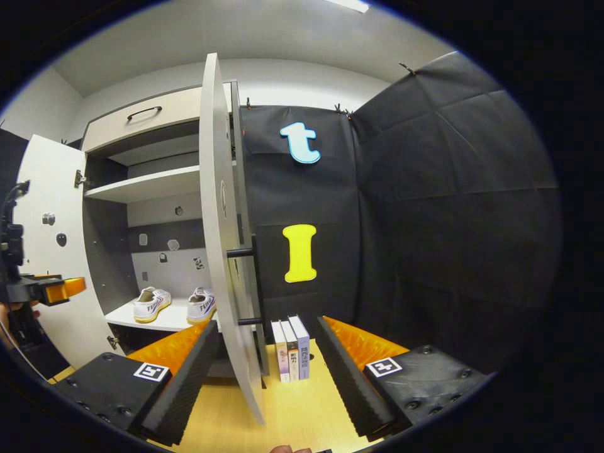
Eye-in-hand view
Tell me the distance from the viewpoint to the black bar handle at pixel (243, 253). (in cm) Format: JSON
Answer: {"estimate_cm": 21.5}
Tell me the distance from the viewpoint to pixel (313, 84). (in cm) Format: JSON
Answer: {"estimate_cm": 109.0}
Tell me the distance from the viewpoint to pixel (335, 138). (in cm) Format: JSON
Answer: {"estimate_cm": 107.9}
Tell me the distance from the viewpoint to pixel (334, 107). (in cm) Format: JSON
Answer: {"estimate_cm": 111.2}
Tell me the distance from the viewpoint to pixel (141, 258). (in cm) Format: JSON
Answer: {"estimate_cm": 60.6}
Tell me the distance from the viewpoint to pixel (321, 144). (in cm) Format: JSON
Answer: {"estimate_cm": 104.6}
